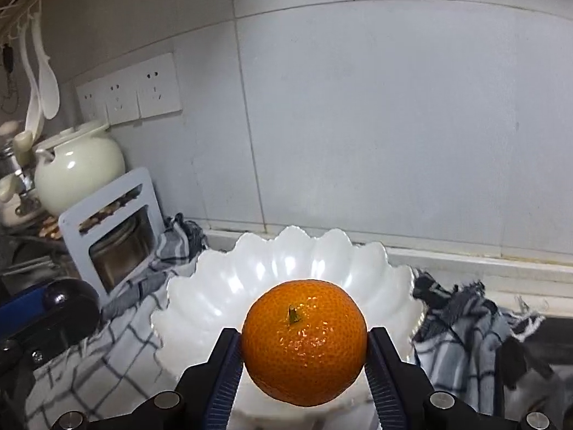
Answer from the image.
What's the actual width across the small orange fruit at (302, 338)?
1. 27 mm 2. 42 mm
2.
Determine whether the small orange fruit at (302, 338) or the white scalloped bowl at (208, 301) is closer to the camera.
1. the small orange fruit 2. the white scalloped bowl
1.
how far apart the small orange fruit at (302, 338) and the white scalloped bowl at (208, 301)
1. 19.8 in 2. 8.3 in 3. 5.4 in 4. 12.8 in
4.
